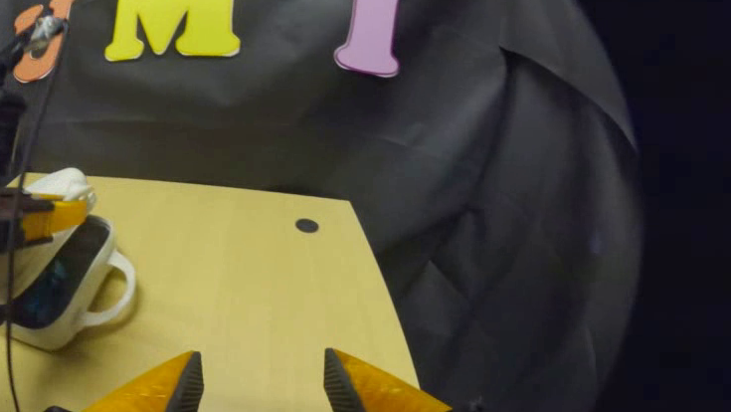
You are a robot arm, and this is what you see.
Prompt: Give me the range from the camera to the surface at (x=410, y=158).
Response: ~89.5 centimeters

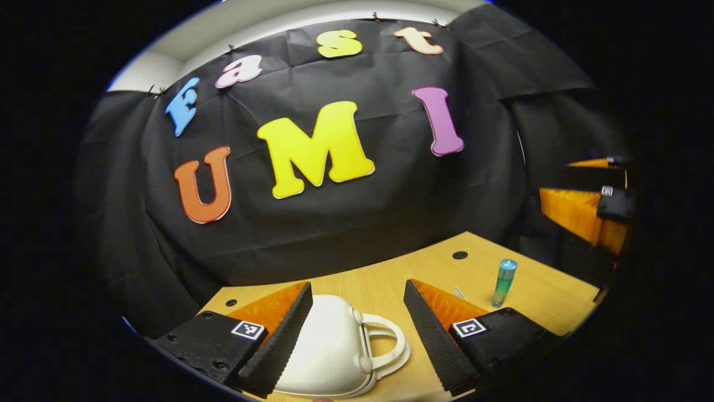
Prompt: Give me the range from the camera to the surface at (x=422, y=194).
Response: ~57.9 centimeters

